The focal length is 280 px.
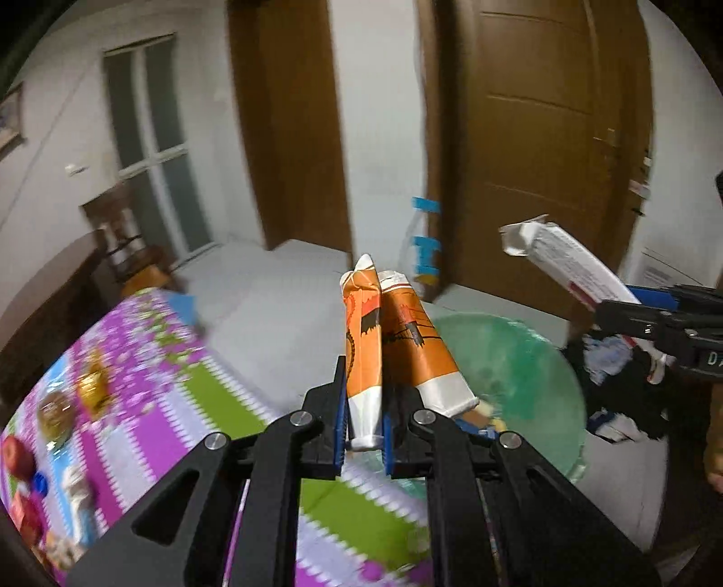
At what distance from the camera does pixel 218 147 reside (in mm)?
1848

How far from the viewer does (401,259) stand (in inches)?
58.01

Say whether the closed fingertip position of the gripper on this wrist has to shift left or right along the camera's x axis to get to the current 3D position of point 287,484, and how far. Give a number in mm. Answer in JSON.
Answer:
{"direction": "left", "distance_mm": 17}

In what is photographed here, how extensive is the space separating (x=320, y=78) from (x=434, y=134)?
35.59 inches

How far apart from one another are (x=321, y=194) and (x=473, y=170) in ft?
3.489

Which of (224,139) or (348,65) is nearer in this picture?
(348,65)

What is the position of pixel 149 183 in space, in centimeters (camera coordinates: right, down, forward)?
(-179.2, -97.1, 164.7)

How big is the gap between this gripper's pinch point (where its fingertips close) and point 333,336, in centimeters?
126.9

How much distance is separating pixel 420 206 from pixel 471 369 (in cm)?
99.6

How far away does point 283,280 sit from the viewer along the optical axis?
5.956 ft

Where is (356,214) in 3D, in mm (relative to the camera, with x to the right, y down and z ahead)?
(-45, -471, 1481)

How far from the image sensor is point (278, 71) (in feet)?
4.489

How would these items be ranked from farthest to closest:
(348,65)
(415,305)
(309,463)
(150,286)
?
(150,286)
(348,65)
(415,305)
(309,463)

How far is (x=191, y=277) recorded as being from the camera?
2004mm

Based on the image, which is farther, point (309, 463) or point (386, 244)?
point (386, 244)

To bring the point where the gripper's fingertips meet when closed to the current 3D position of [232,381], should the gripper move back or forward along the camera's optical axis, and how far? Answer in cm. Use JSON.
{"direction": "forward", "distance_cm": 14.3}

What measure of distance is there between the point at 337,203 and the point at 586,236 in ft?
5.016

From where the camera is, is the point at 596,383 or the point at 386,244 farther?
the point at 386,244

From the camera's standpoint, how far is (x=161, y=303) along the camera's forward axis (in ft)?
1.358

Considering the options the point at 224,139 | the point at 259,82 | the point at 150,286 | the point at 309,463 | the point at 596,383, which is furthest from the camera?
the point at 224,139

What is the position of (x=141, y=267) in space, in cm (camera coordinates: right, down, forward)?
(-151.5, -22.0, 143.1)

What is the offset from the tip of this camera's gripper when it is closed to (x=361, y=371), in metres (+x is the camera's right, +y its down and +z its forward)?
(-0.001, -0.009, -0.033)

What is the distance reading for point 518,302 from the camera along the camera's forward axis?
1.428 meters

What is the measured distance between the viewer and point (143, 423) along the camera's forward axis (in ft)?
0.724

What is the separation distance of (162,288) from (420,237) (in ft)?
4.248

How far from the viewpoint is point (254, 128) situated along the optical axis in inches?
64.24

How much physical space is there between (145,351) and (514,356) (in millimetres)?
529
